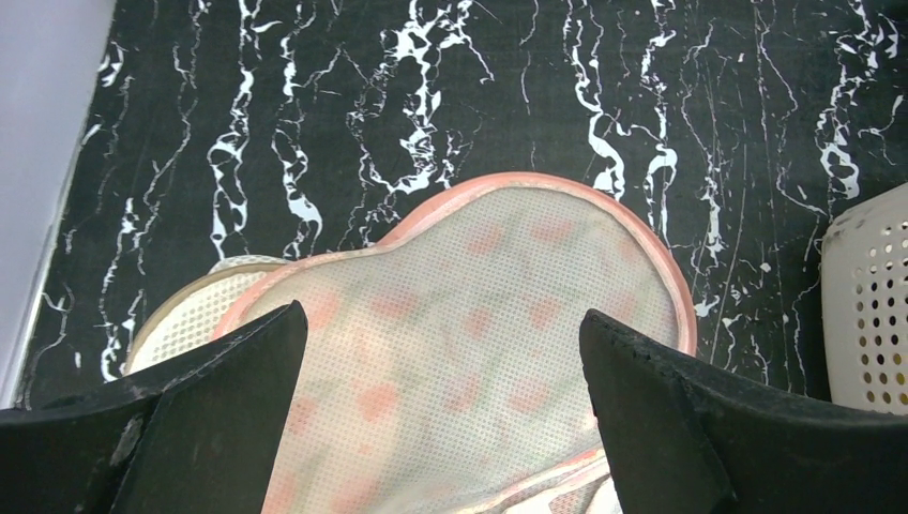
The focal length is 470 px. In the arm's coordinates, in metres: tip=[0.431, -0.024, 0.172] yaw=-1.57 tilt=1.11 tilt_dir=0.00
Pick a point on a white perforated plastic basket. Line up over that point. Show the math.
White perforated plastic basket: at (865, 241)
Spot straight below the gripper: (442, 346)
Gap right in the picture ≈ 0.252 m
Gap up in the picture ≈ 0.060 m
Picture right, in the arm's axes = (cos(yaw), sin(yaw)) = (cos(-1.57), sin(-1.57)) = (0.001, -1.000)
Picture up, in the arm's axes = (-sin(yaw), cos(yaw)) = (1.000, 0.001)
Move = gap right * picture right + gap up * picture up = 0.252 * (0.001, -1.000) + 0.060 * (1.000, 0.001) = (0.060, -0.252) m
Target = tip + move = (0.431, -0.024) + (0.060, -0.252) = (0.491, -0.276) m
Length of the move = sqrt(0.060^2 + (-0.252)^2) = 0.259 m
Lined up already (within 0.02 m)? 0.259 >= 0.02, so no
